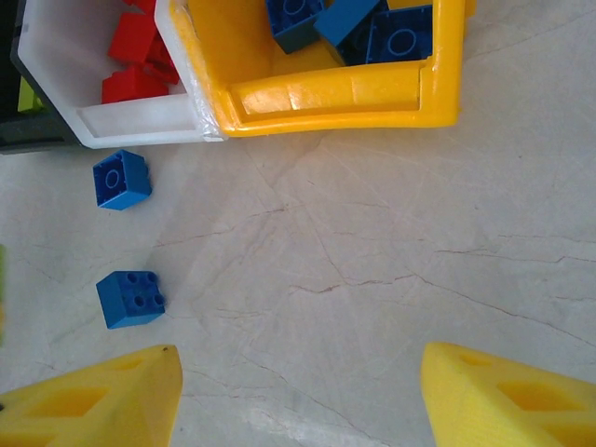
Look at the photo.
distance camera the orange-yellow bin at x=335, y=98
about 16.7 centimeters
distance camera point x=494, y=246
about 16.6 centimeters
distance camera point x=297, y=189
about 21.4 centimeters
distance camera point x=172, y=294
about 24.6 centimeters
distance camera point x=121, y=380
about 7.1 centimeters
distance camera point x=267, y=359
about 20.9 centimeters
